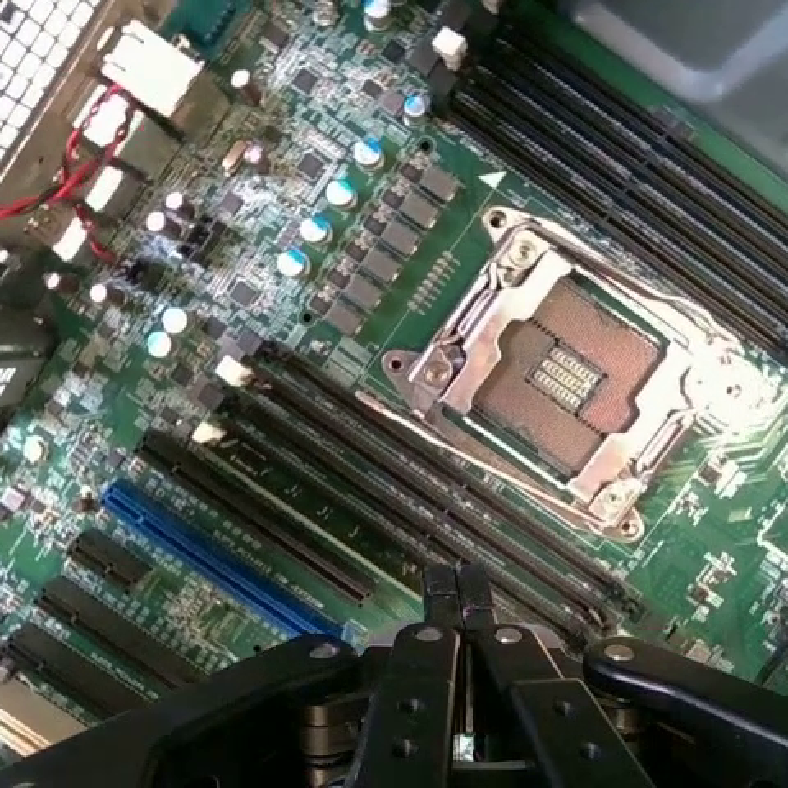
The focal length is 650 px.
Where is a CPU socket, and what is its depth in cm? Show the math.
Position in the image: (563, 384)
Endpoints: (508, 475), (646, 282)
Size in pixels = √((646 − 508)² + (475 − 282)²) = 237 px
True size ≈ 7.4 cm
Distance = focal length × true size ÷ size in pixels = 650 × 7.4 ÷ 237 = 20.3 cm
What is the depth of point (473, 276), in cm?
20.7
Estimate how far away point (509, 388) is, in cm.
20.7
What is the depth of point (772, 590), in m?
0.212
